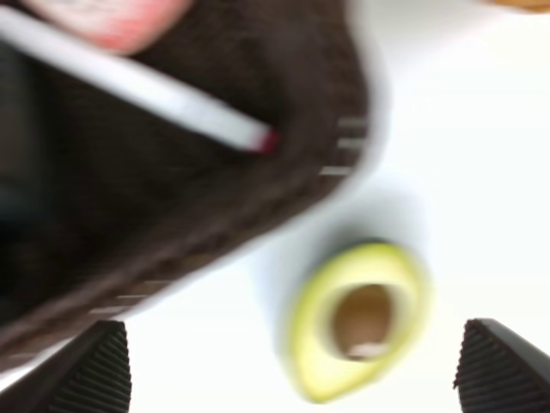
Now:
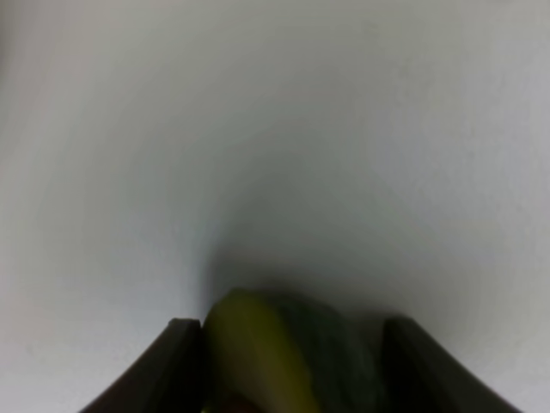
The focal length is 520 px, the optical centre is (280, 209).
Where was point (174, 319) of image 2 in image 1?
on the gripper
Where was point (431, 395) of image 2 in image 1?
on the gripper
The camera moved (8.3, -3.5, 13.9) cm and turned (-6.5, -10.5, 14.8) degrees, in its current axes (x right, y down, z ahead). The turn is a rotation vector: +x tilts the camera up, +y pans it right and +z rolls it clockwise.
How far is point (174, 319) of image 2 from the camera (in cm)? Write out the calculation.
Same point in image 1: it moves with the camera, so can't triangulate
Estimated depth ~ 12.0 cm
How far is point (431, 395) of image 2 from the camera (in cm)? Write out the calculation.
Same point in image 1: it moves with the camera, so can't triangulate
Estimated depth ~ 8.9 cm
